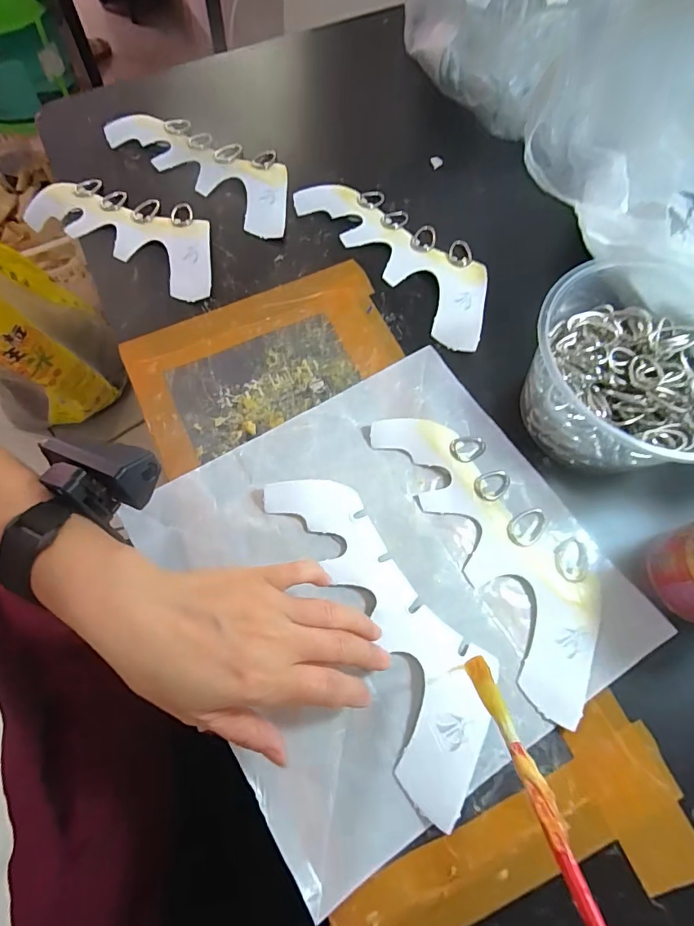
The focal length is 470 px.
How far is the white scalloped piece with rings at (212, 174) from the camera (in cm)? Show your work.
Opposite edges: (104, 125), (284, 236)
Real span ≈ 20.8 cm
Apparent span = sqrt((284 - 104)^2 + (236 - 125)^2) = 211 px
Distance = focal length * real span / apparent span = 470 * 20.8 / 211 = 46.3 cm
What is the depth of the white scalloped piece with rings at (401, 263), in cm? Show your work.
Opposite edges: (299, 190), (476, 350)
Real span ≈ 21.3 cm
Apparent span = sqrt((476 - 299)^2 + (350 - 190)^2) = 239 px
Distance = focal length * real span / apparent span = 470 * 21.3 / 239 = 41.9 cm
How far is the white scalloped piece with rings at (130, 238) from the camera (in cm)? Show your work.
Opposite edges: (31, 200), (211, 287)
Real span ≈ 18.6 cm
Apparent span = sqrt((211 - 31)^2 + (287 - 200)^2) = 200 px
Distance = focal length * real span / apparent span = 470 * 18.6 / 200 = 43.7 cm
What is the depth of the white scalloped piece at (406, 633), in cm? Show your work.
Opposite edges: (283, 480), (453, 827)
Real span ≈ 24.9 cm
Apparent span = sqrt((453 - 283)^2 + (827 - 480)^2) = 386 px
Distance = focal length * real span / apparent span = 470 * 24.9 / 386 = 30.3 cm
